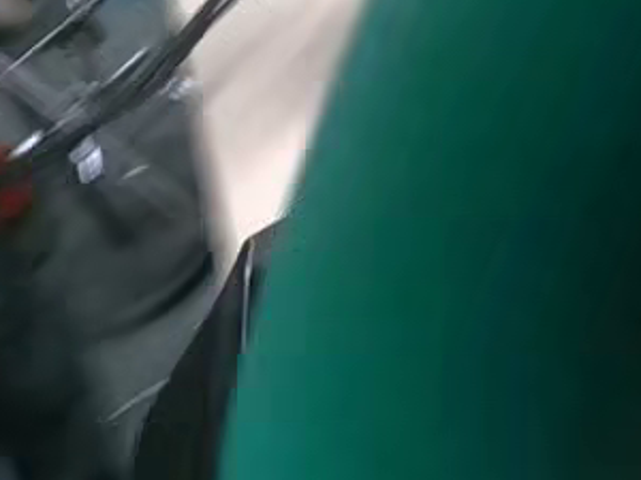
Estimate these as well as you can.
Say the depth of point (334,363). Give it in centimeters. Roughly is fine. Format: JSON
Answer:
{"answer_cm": 6}
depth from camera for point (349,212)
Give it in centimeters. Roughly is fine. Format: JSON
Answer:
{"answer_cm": 6}
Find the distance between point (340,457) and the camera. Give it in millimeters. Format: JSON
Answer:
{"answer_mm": 61}
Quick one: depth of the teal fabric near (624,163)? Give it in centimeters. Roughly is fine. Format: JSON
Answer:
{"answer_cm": 6}
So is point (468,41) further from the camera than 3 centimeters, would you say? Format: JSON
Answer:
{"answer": true}
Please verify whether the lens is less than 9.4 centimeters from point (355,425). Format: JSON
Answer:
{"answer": true}
